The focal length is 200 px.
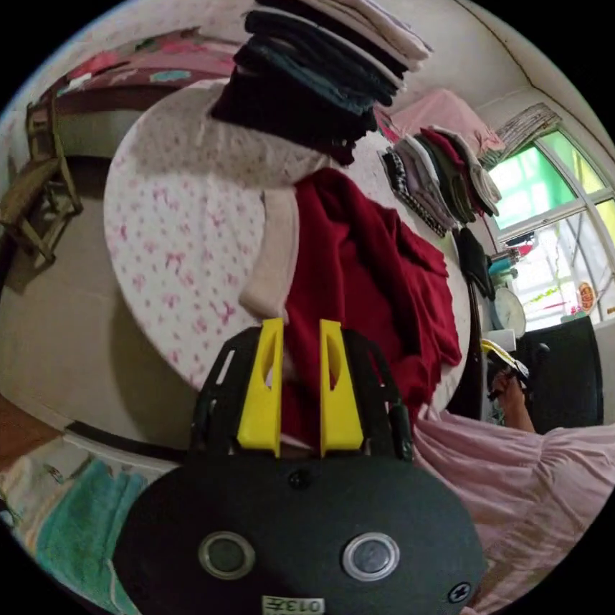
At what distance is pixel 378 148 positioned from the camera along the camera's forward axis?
0.628 metres

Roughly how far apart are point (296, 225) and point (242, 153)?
17.5 cm

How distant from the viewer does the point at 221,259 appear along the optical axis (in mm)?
228

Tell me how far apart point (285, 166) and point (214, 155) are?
131 millimetres

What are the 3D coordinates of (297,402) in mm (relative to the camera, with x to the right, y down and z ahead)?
(-11, 116, 230)

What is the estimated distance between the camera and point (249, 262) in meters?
0.245

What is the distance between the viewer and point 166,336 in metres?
0.177

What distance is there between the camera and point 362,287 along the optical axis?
1.080 ft

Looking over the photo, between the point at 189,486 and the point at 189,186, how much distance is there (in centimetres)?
31.7

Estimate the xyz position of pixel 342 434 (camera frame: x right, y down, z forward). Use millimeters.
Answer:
(13, 44, 61)

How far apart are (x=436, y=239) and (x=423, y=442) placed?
672 millimetres

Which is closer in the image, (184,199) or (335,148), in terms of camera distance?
(184,199)

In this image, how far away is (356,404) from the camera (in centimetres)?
7.1

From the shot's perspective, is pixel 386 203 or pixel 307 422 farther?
pixel 386 203

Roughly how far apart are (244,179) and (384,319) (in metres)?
0.326

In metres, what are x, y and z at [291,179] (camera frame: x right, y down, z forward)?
(-0.027, -0.231, 0.324)

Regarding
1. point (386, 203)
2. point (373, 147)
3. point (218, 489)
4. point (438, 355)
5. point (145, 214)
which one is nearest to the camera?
point (218, 489)

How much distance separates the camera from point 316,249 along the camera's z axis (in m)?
0.282

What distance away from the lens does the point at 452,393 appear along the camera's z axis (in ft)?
1.493

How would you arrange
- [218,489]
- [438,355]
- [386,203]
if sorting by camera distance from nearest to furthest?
[218,489] → [438,355] → [386,203]

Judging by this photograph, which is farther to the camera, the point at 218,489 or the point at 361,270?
the point at 361,270

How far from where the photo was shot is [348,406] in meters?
0.070

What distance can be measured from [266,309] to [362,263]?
0.198m
